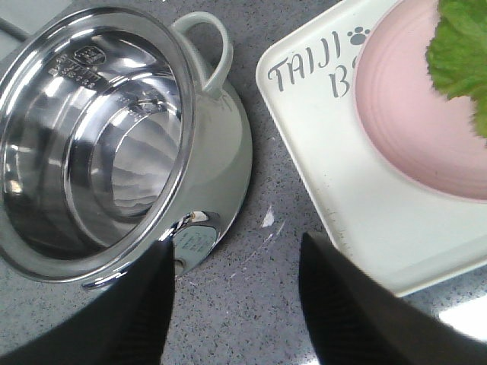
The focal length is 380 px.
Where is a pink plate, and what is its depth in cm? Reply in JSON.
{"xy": [421, 131], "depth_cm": 32.9}
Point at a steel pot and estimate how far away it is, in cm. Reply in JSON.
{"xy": [125, 146], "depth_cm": 41.9}
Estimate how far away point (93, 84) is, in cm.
39.4
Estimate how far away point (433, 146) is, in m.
0.32
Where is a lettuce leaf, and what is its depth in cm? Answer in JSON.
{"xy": [457, 49], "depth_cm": 30.8}
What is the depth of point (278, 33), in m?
0.41
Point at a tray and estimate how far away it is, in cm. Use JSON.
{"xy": [413, 236], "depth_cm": 30.9}
